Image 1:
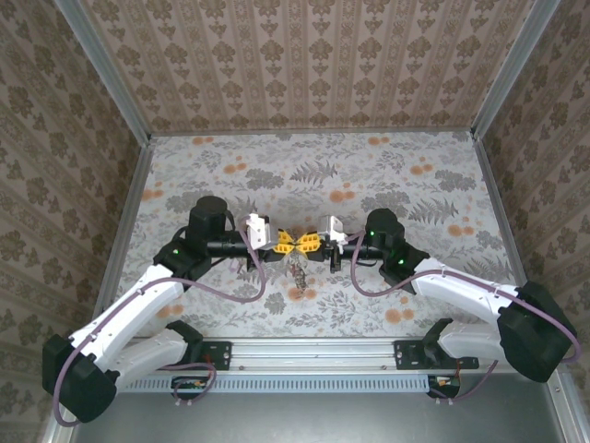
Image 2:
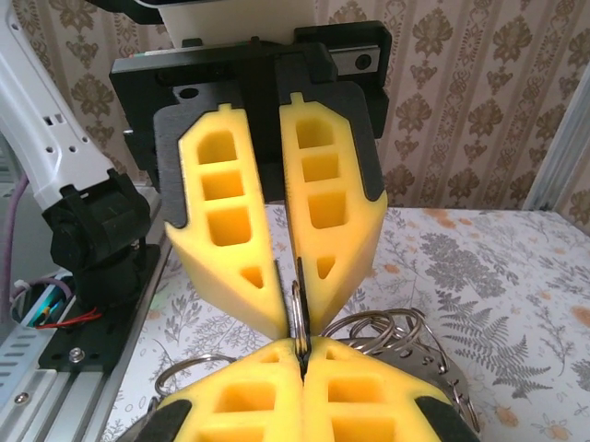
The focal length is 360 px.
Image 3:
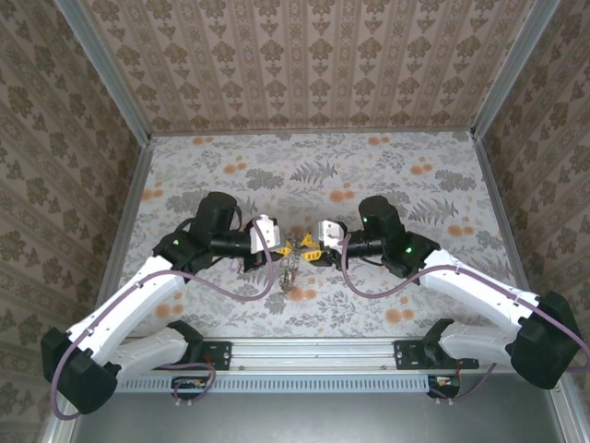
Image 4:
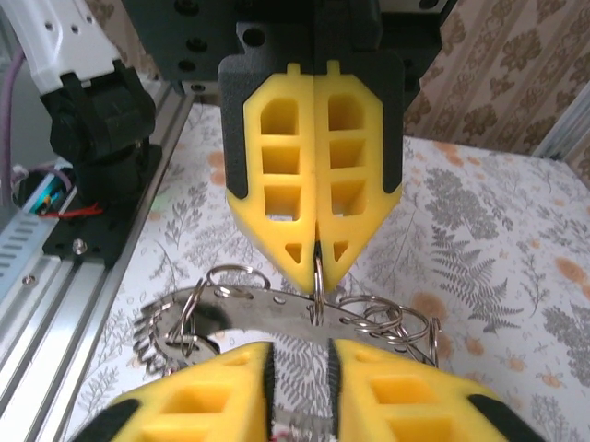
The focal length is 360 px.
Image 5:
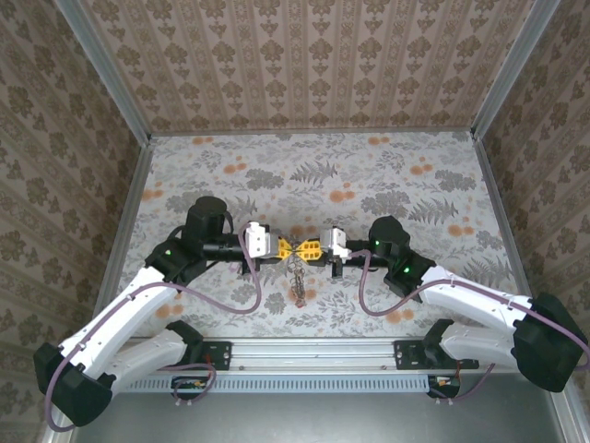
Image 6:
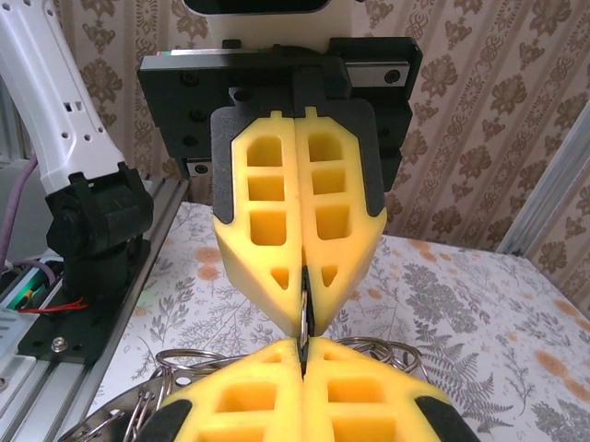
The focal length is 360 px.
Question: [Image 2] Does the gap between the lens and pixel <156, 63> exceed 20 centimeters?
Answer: No.

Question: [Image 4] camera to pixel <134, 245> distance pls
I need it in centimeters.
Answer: It's 38.2 centimeters away.

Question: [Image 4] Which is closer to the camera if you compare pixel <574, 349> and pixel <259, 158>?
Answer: Pixel <259, 158> is nearer.

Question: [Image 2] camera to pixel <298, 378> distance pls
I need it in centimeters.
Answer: Maybe 7.1 centimeters.

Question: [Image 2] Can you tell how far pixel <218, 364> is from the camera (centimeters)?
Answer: The depth is 36.0 centimeters.

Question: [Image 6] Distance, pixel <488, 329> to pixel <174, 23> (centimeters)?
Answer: Roughly 66.7 centimeters.

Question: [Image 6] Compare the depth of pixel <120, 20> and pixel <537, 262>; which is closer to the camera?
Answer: Pixel <120, 20> is closest.

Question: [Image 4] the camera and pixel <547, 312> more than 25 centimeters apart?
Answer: Yes.

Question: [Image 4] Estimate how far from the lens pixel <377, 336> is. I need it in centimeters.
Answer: The depth is 12.0 centimeters.

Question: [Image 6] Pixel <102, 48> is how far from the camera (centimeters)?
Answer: It's about 57.1 centimeters away.

